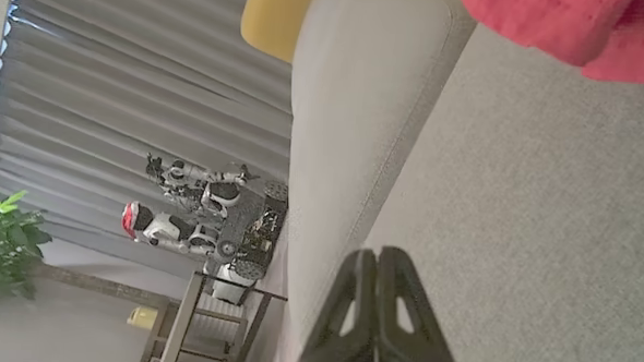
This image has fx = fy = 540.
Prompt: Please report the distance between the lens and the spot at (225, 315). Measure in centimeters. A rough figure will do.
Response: 359 cm

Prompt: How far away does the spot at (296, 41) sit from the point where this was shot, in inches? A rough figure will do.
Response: 119 in

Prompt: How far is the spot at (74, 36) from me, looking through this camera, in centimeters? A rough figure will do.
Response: 385 cm

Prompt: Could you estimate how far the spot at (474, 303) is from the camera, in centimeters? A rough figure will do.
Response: 26 cm

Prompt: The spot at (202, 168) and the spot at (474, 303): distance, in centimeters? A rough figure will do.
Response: 361 cm

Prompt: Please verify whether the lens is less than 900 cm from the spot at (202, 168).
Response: yep

